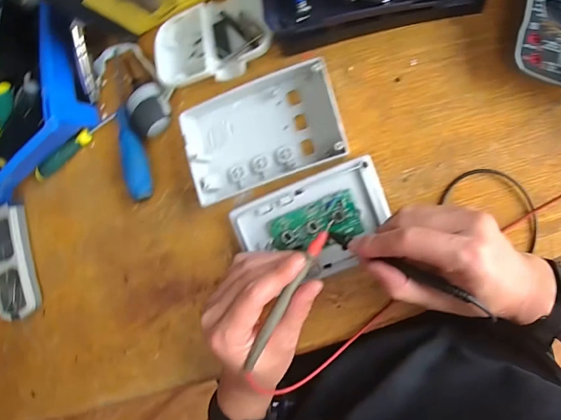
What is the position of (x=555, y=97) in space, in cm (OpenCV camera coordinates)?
(24.5, -11.5, 29.8)

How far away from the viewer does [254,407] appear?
0.34 meters

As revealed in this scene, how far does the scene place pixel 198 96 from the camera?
407 millimetres

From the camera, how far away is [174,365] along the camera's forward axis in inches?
16.66

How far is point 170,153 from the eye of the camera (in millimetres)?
400

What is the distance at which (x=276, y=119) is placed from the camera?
0.37 m

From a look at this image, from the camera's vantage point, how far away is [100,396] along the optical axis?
46.9 centimetres

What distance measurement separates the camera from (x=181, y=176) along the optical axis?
400 millimetres

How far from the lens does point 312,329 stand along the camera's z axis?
373 millimetres

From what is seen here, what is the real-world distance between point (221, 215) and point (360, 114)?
161mm

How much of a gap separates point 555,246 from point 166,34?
1.444 feet

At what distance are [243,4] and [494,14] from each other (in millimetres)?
243

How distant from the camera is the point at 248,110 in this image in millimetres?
374

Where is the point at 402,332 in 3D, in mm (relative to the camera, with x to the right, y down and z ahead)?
(111, 116, 351)

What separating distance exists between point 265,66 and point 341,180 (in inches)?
5.58

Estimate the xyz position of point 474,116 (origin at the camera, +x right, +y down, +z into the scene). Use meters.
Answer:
(0.168, -0.088, 0.323)

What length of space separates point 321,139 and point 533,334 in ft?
0.84

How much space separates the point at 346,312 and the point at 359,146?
15.4 cm
